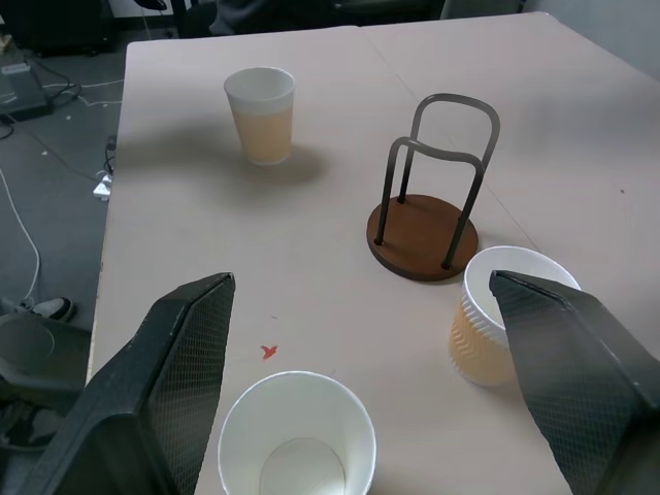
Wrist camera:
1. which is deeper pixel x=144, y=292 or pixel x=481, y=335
Pixel x=144, y=292.
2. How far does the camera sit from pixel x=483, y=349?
26.3 cm.
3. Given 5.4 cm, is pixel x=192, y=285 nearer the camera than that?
No.
